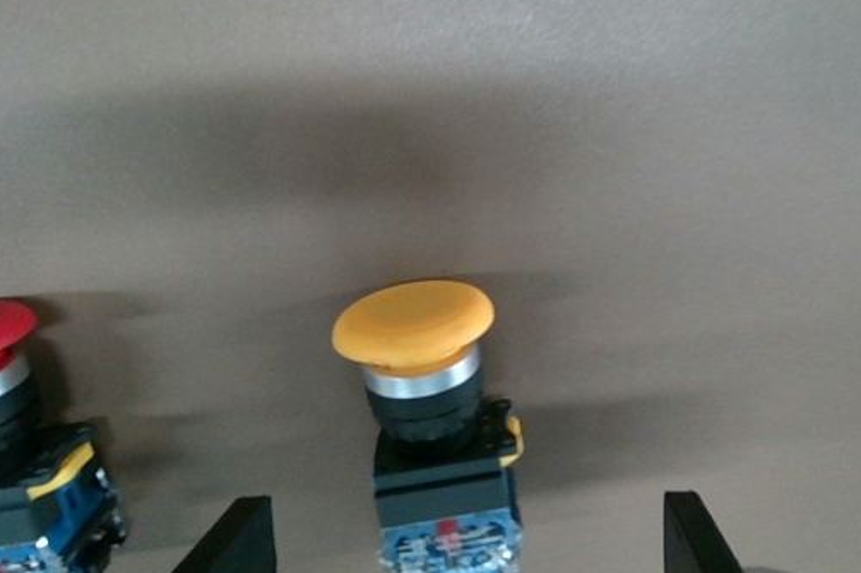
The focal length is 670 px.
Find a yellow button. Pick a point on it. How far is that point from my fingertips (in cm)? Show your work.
Where the fingertips would meet: pixel (468, 505), depth: about 16.4 cm
Yellow button: pixel (411, 325), depth: about 16.2 cm
Ahead = object depth - fingertip depth = 16.2 - 16.4 = -0.2 cm
Right of the fingertips: about -1.4 cm
Down from the fingertips: about -4.5 cm
Total distance = sqrt(ahead^2 + right^2 + down^2) = sqrt((-0.2)^2 + (-1.4)^2 + (-4.5)^2) = 4.7 cm
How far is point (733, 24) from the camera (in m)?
0.167
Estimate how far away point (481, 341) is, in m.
0.187
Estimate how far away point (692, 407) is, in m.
0.197
